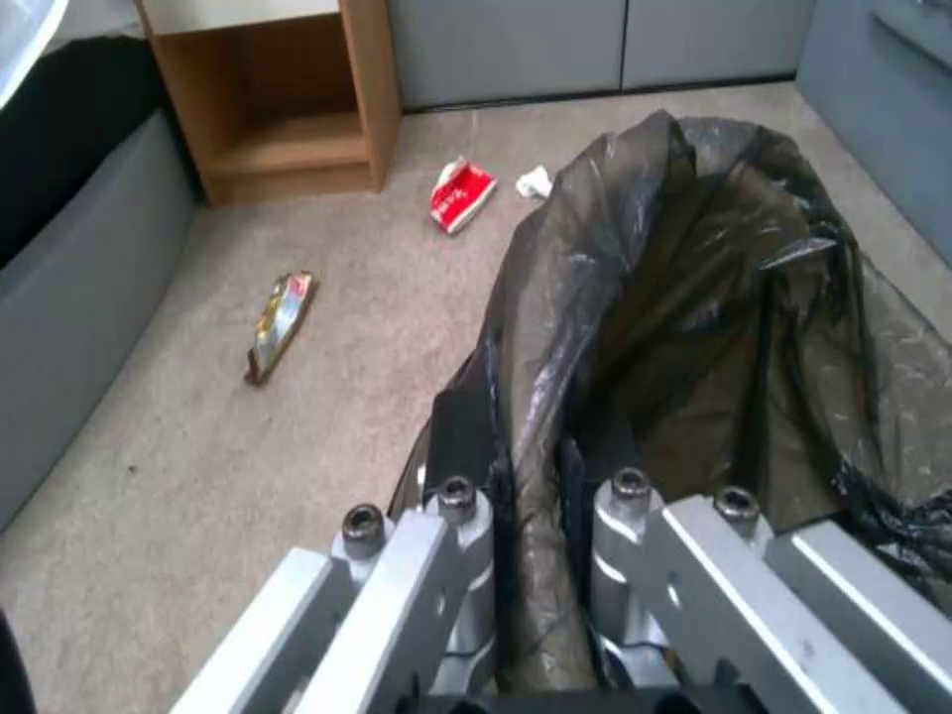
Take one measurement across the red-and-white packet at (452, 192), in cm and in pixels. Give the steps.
Actual size ≈ 9.1 cm
Opposite edges: (438, 181), (477, 210)
Apparent size = √((477 − 438)² + (210 − 181)²) = 49 px
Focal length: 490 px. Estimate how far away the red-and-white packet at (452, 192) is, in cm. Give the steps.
Depth = focal length × actual size ÷ apparent size = 490 × 9.1 ÷ 49 = 91.0 cm
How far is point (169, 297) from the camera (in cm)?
91.9
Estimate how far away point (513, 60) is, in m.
1.230
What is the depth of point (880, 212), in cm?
85.6
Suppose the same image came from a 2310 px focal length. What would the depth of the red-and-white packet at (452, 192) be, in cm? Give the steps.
Depth = focal length × actual size ÷ apparent size = 2310 × 9.1 ÷ 49 = 429.0 cm
